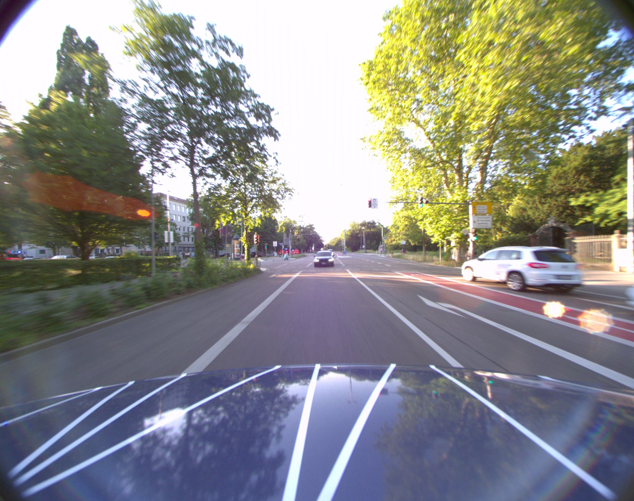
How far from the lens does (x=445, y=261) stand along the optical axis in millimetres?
22351

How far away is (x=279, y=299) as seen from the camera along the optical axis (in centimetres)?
781

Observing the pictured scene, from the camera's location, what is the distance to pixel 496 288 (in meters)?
9.47

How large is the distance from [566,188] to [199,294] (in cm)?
4392

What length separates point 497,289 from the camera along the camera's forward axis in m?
9.23

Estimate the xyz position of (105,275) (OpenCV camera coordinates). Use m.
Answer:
(-10.95, 1.13, 11.45)

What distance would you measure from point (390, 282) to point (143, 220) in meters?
16.8

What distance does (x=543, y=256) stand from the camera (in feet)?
25.0

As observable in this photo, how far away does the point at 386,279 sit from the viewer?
466 inches

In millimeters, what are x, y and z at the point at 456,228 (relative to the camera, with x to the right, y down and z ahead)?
(13521, -2383, 21786)

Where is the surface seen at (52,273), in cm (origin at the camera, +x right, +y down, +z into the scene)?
(-1106, 85, 926)

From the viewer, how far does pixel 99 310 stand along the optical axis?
5298 mm

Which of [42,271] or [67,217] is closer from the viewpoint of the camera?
[42,271]

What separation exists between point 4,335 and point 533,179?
27.2 meters

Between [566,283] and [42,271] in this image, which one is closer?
[566,283]

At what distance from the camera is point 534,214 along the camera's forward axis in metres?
29.9

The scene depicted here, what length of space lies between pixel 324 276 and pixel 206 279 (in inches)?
261

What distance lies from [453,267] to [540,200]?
2193cm

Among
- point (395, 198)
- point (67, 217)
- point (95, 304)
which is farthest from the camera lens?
point (395, 198)

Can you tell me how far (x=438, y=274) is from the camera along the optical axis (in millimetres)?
14800

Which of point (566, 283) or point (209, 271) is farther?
point (209, 271)

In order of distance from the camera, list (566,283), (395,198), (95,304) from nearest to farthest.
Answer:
(95,304) < (566,283) < (395,198)

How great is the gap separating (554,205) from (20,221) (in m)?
51.1
